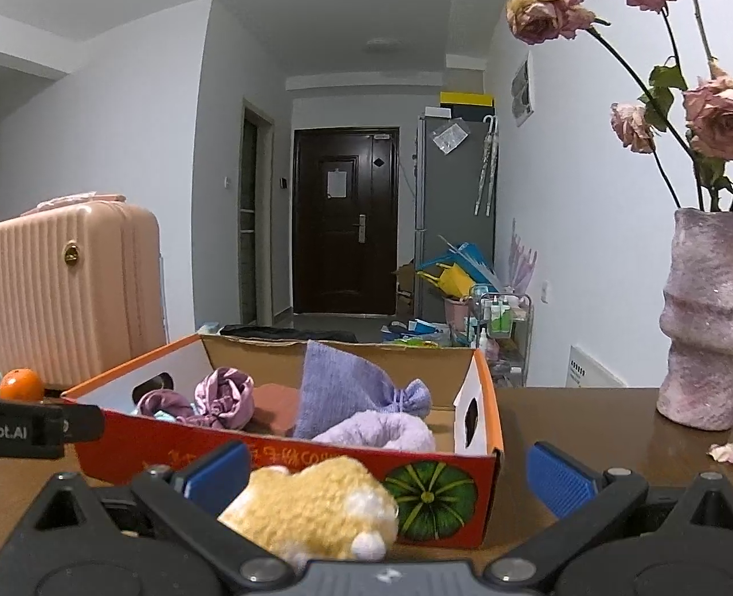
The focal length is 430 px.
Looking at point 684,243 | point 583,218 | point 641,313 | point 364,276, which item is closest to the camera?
point 684,243

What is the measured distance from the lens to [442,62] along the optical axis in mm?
3822

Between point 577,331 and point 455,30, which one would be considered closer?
point 577,331

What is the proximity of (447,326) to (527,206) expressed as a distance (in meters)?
1.037

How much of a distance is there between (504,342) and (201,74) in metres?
2.536

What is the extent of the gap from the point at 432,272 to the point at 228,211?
1.655 metres

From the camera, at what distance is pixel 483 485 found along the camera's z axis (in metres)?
0.212

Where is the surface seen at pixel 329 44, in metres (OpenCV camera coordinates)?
(-0.374, -2.379, 3.478)

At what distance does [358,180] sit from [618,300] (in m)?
3.965

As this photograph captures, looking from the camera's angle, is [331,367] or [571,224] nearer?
[331,367]

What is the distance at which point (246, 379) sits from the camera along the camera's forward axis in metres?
0.342

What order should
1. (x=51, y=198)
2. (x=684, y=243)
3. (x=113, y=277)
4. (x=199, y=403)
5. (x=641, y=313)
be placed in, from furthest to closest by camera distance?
(x=51, y=198) > (x=641, y=313) > (x=113, y=277) > (x=684, y=243) > (x=199, y=403)

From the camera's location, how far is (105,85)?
2.507 metres

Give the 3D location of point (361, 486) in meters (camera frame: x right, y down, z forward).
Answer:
(-0.003, 0.083, 0.177)

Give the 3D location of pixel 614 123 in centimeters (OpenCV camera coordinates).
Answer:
(29.5, -22.2, 42.7)

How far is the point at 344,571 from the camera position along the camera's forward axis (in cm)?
5.2

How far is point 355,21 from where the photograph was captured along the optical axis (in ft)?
9.874

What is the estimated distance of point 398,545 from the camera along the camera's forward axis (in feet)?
0.753

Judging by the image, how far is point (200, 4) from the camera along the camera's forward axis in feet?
7.762

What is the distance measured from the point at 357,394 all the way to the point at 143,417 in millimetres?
165

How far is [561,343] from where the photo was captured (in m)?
1.472

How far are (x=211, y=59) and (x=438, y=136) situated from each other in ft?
5.646

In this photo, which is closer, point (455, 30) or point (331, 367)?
point (331, 367)
